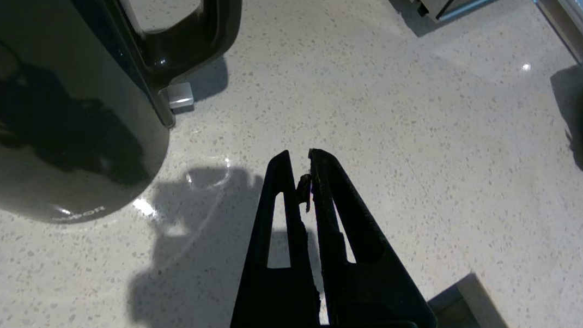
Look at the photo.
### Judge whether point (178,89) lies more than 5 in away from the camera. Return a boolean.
True

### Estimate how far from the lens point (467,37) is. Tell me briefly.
It's roughly 13.7 in from the lens.

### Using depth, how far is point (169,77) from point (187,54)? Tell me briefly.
The distance is about 0.7 in.

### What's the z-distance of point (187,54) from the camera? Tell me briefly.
I'd estimate 7.4 in.

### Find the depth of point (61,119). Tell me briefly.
Somewhere near 5.4 in.

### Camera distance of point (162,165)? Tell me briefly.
Estimated at 10.1 in.

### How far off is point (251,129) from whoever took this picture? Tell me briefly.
That's 11.0 in.

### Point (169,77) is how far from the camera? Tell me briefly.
Around 7.6 in.

